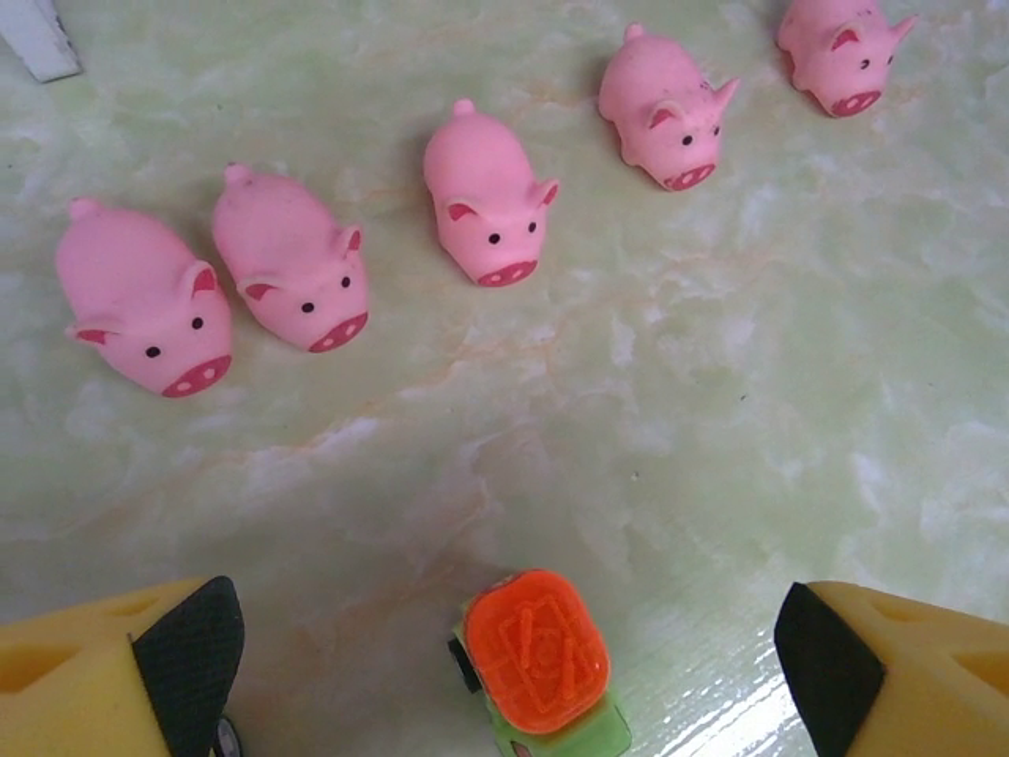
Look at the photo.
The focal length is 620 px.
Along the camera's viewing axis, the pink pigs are 0.162 m out.
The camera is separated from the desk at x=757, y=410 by 0.186 m.
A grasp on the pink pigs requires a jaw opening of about 0.044 m.
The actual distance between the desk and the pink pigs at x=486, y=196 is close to 0.102 m.
